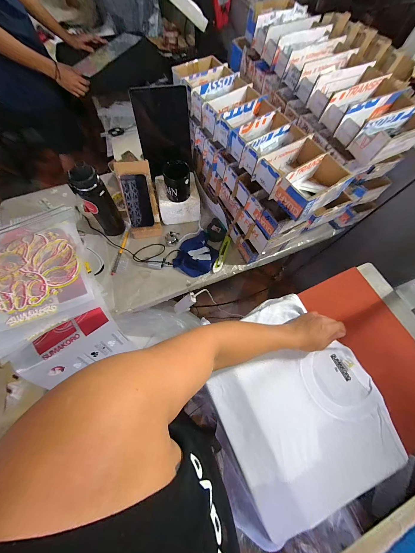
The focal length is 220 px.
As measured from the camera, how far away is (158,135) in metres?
0.701

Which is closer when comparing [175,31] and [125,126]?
[125,126]

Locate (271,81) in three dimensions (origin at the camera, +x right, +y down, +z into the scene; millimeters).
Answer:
(199, -610, 678)

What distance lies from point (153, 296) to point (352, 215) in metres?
0.780

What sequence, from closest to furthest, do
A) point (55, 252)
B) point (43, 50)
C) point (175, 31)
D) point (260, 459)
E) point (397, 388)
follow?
point (260, 459), point (397, 388), point (55, 252), point (43, 50), point (175, 31)

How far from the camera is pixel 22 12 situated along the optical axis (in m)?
0.831

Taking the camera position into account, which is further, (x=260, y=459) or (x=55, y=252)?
(x=55, y=252)

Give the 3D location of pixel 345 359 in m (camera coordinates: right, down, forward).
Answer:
(0.328, 0.200, 0.518)

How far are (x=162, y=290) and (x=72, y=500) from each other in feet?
2.024

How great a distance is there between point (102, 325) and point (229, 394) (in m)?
0.422

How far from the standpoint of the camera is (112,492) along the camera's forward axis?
0.136 m

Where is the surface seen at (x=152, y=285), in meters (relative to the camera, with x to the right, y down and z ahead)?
(-0.188, 0.031, 0.732)

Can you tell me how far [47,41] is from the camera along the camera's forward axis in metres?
1.509

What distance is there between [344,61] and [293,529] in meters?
1.123

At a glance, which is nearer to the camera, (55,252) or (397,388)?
(397,388)

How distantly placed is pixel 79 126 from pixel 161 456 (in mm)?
2012

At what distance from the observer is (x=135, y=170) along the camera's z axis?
2.141ft

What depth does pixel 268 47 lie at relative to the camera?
25.61 inches

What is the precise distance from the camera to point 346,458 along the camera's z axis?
0.460 meters

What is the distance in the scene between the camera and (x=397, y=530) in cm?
33.8

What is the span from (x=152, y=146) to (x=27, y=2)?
1.103 meters

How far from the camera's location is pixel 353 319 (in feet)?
1.967

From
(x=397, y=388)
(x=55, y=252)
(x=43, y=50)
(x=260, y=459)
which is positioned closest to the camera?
(x=260, y=459)
